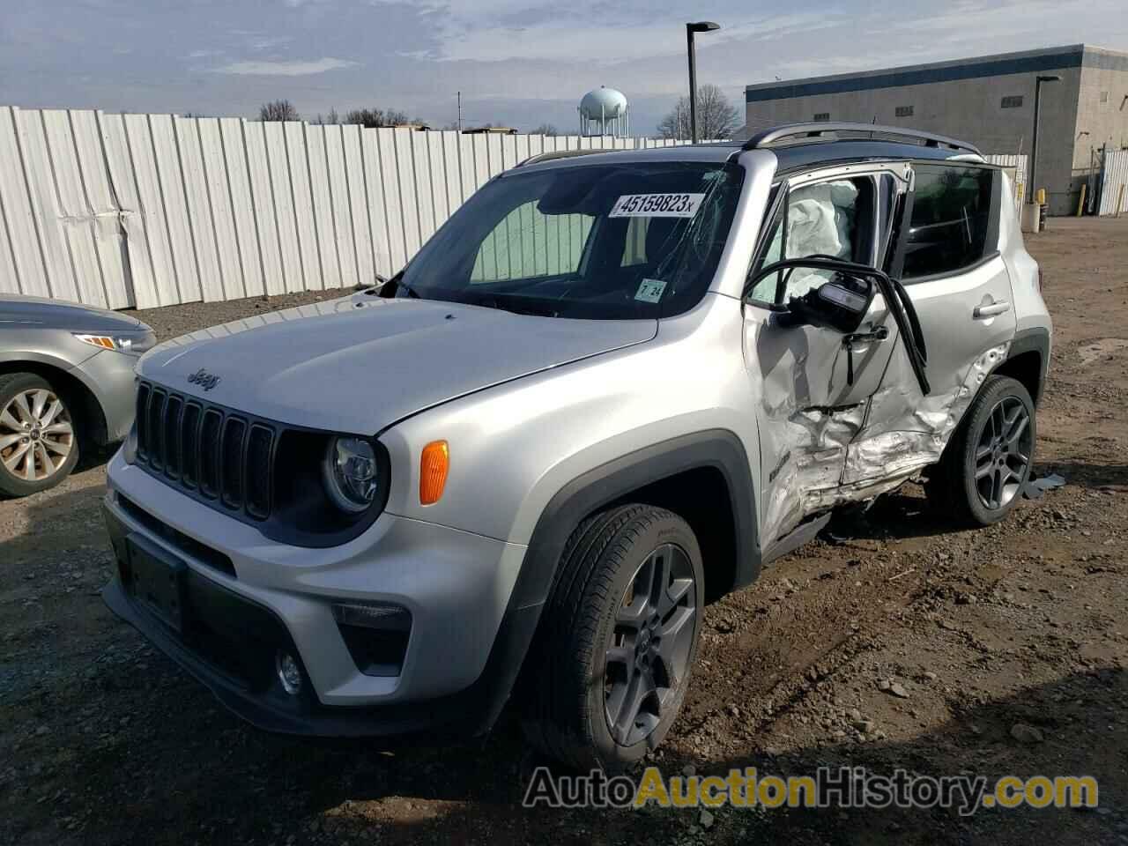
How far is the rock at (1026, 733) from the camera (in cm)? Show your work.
Opposite edges: (1010, 730), (1043, 739)
Physical size ≈ 11.5 cm
Size in pixels = √((1043 - 1010)² + (739 - 730)²) = 34 px
Focal length ≈ 870 px
Depth = focal length × physical size / size in pixels = 870 × 11.5 / 34 = 294.3 cm
